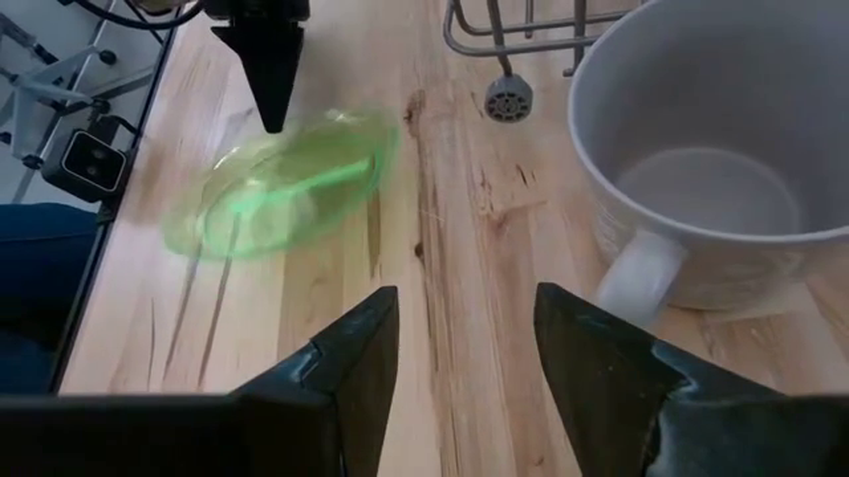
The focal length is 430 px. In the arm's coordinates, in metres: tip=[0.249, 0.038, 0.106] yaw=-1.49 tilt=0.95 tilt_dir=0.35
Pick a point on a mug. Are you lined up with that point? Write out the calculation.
Mug: pixel (702, 146)
Where the gripper would land if lowered vertically: (531, 395)
Offset right in the image ≈ 0.103 m
Offset up in the image ≈ 0.113 m
Image right, in the arm's axes = (cos(yaw), sin(yaw)) = (cos(-1.49), sin(-1.49)) = (0.081, -0.997)
Image up, in the arm's axes = (-sin(yaw), cos(yaw)) = (0.997, 0.081)
Move = offset right × image right + offset up × image up = 0.103 × (0.081, -0.997) + 0.113 × (0.997, 0.081) = (0.121, -0.094) m
Goal = tip + move = (0.249, 0.038) + (0.121, -0.094) = (0.370, -0.056) m
Distance to move = √(0.121² + (-0.094)²) = 0.153 m
Lined up (within 0.02 m)? 0.153 ≥ 0.02, so no
